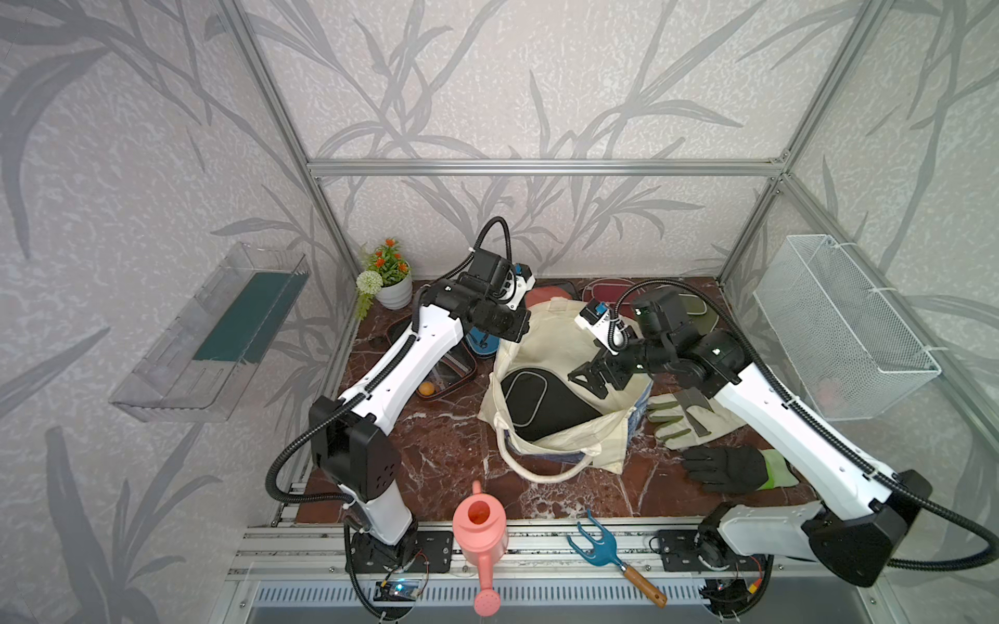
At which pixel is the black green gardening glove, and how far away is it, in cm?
(721, 469), 83.9 cm
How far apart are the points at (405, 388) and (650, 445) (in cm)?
63.6
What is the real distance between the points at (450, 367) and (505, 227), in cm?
44.2
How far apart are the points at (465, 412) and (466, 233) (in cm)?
52.3
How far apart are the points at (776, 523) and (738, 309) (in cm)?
80.2
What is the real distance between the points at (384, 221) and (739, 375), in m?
0.980
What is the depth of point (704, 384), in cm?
49.2
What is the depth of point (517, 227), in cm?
113.3
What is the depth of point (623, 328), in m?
0.613
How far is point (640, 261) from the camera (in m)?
1.236
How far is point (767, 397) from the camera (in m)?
0.457
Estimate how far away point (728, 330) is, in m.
0.515
